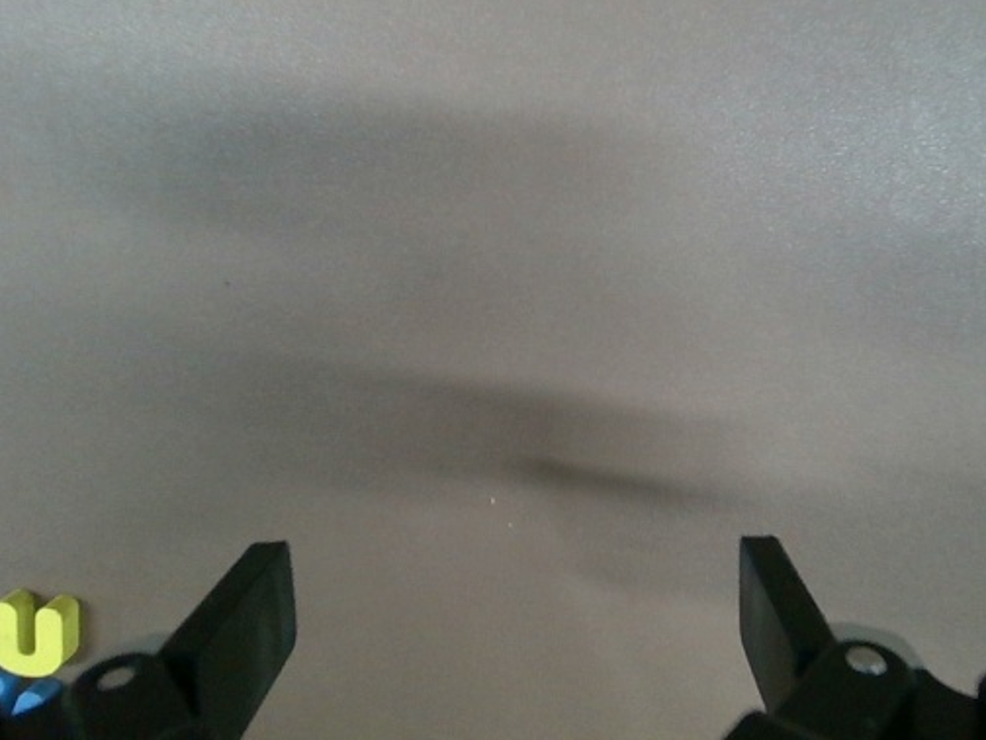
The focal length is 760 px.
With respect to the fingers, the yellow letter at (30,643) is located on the left.
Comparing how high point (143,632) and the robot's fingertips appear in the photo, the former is lower.
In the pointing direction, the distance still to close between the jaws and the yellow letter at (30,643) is 0.07 meters.
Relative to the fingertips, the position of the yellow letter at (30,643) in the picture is lower.
